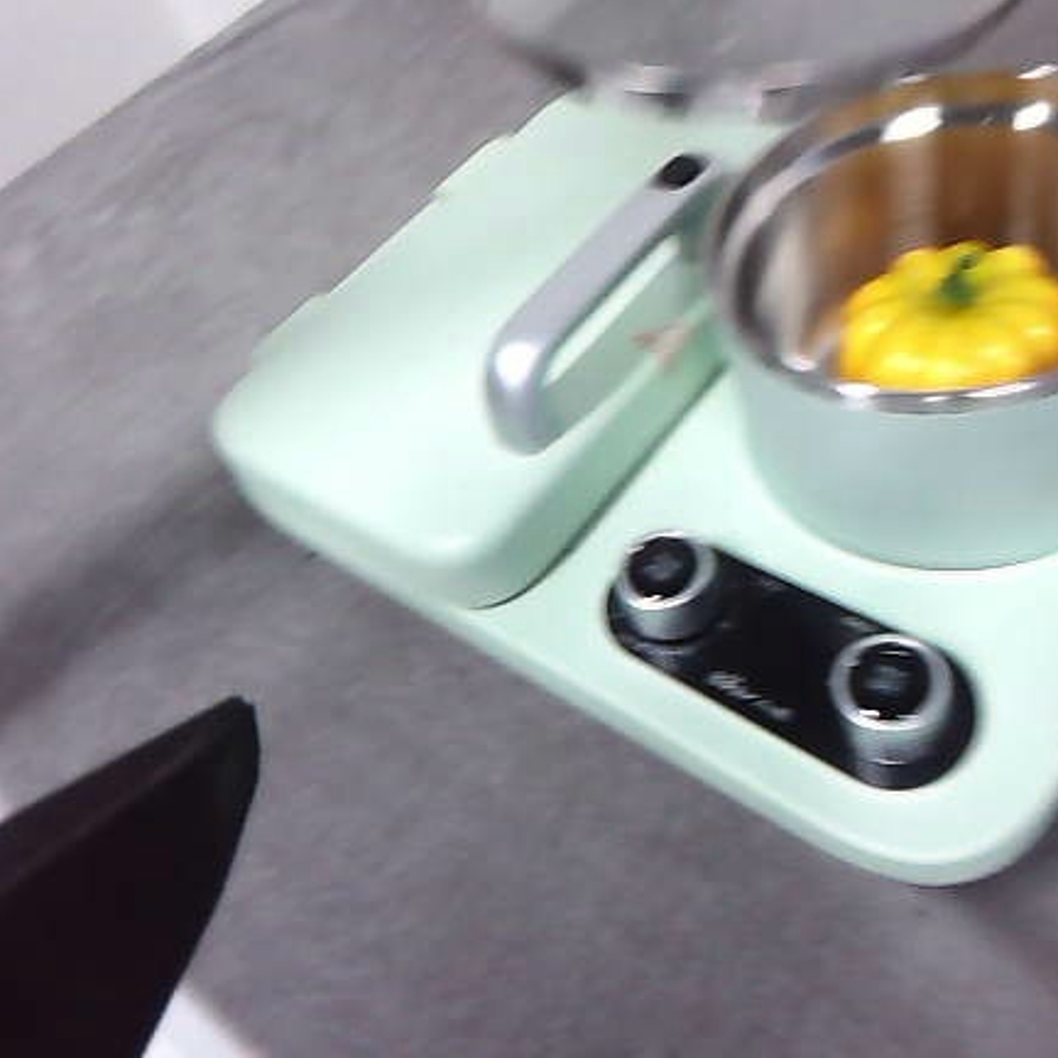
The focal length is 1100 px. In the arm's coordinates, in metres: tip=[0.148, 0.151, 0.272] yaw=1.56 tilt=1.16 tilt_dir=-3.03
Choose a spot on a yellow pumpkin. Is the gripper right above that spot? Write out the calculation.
Yellow pumpkin: at (961, 317)
Spot straight below the gripper: below the image
Offset right in the image ≈ 0.062 m
Offset up in the image ≈ 0.225 m
Image right, in the arm's axes = (cos(yaw), sin(yaw)) = (cos(1.56), sin(1.56)) = (0.011, 1.000)
Image up, in the arm's axes = (-sin(yaw), cos(yaw)) = (-1.000, 0.011)
Move = offset right * image right + offset up * image up = 0.062 * (0.011, 1.000) + 0.225 * (-1.000, 0.011) = (-0.224, 0.064) m
New position = tip + move = (0.148, 0.151) + (-0.224, 0.064) = (-0.076, 0.215) m
Distance to move = sqrt((-0.224)^2 + 0.064^2) = 0.233 m
Lined up (within 0.02 m)? 0.233 >= 0.02, so no
